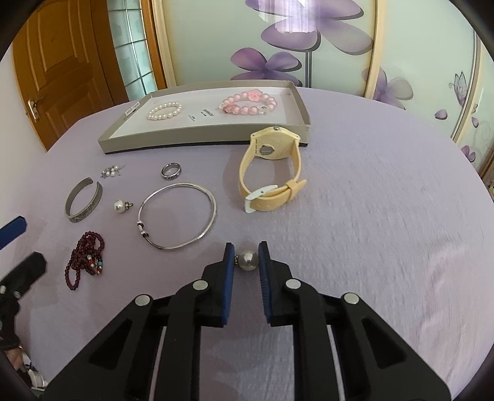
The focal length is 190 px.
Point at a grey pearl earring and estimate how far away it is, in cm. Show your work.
Position in the image: (249, 261)
Endpoints: (246, 250), (247, 271)
Size in pixels = √((247 − 246)² + (271 − 250)²) = 21 px
True size ≈ 1.4 cm
Depth = focal length × true size ÷ size in pixels = 190 × 1.4 ÷ 21 = 12.7 cm
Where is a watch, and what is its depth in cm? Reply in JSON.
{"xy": [272, 173], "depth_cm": 18.2}
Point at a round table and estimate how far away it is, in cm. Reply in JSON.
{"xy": [386, 216], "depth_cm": 14.2}
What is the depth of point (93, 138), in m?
0.284
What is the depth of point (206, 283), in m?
0.077
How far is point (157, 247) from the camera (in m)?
0.134
